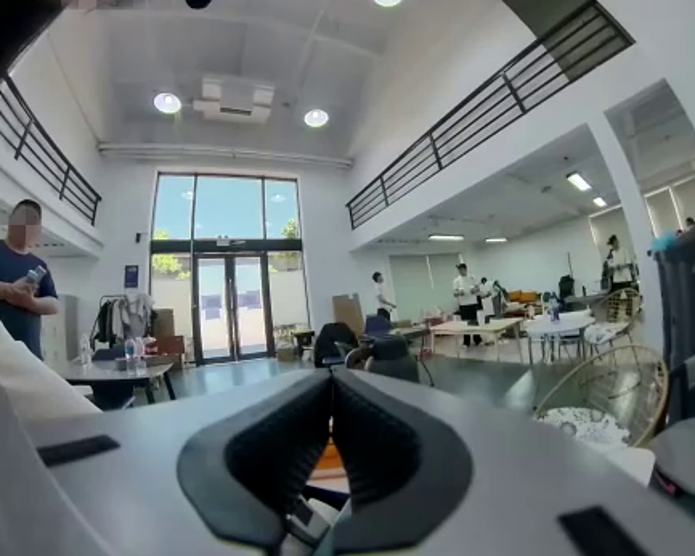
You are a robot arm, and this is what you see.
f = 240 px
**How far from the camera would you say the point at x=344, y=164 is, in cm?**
565

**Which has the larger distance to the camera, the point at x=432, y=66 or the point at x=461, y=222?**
point at x=461, y=222

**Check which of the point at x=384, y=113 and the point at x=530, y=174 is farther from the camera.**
point at x=384, y=113

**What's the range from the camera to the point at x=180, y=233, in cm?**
427

